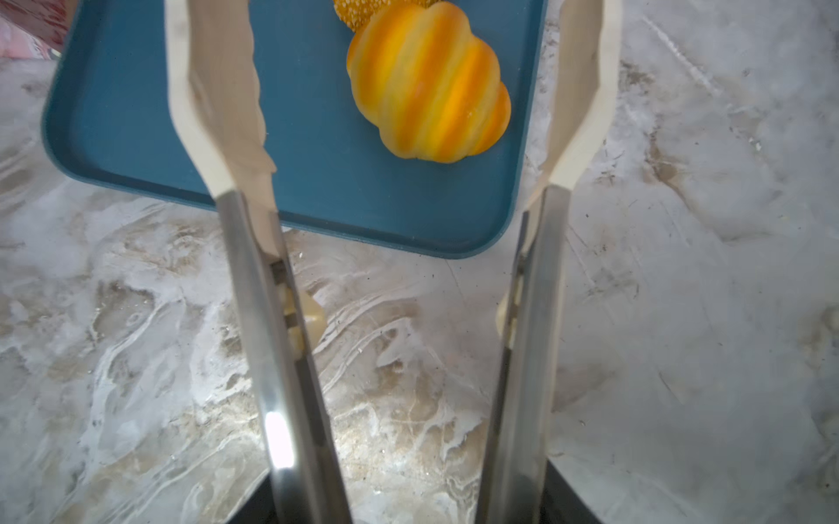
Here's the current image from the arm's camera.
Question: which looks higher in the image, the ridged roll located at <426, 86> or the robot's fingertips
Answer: the ridged roll located at <426, 86>

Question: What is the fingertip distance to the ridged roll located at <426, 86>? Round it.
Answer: approx. 13 centimeters

